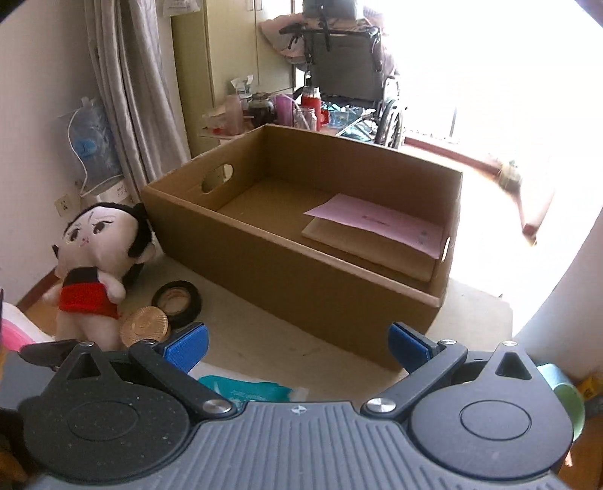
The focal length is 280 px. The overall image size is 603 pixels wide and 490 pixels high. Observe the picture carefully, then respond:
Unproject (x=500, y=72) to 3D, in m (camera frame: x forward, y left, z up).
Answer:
(1.283, -1.427, 1.317)

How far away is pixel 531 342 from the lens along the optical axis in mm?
660

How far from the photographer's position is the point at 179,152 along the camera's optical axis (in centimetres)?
108.9

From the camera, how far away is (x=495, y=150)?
1690 mm

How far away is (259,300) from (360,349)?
0.403 feet

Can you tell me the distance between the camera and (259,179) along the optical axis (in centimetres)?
53.0

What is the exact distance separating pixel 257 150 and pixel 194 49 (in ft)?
3.267

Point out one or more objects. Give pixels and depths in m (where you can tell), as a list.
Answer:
- cardboard box (301, 271): 0.238 m
- pink sheet (376, 222): 0.403 m
- wheelchair (354, 68): 1.155 m
- wipes pack (245, 390)
- green roll (565, 400)

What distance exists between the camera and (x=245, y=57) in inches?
45.35

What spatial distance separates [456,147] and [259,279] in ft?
7.152

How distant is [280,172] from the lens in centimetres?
52.4

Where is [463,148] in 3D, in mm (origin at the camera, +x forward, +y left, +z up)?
(1813, -1279, 855)

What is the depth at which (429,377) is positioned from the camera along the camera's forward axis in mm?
65

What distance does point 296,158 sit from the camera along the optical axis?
488 mm

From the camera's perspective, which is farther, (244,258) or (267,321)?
(267,321)

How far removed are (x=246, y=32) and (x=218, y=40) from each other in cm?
19.8

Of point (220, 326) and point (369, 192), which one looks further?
point (369, 192)

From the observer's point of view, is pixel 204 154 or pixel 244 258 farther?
pixel 204 154
